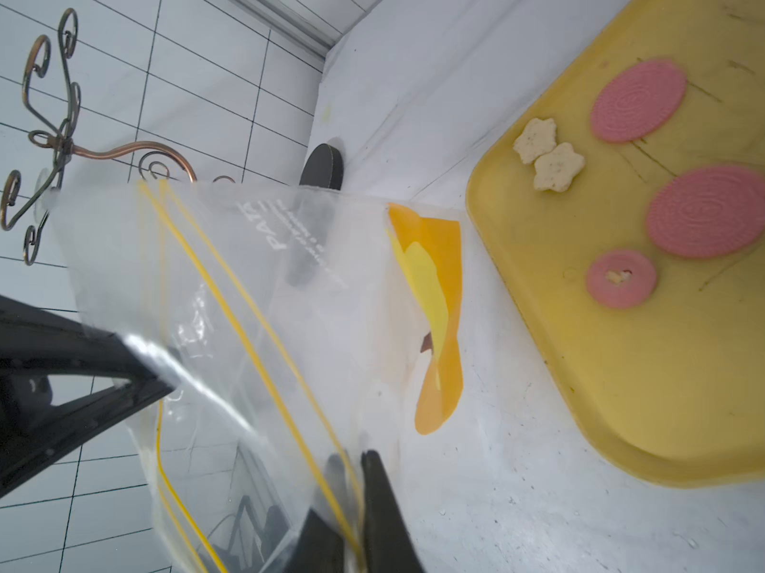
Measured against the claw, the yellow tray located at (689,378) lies right.
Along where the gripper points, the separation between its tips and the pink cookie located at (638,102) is 15.0 cm.
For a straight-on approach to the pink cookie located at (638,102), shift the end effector 16.4 cm right and 9.4 cm up.
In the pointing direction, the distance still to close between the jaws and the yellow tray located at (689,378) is 5.8 cm.
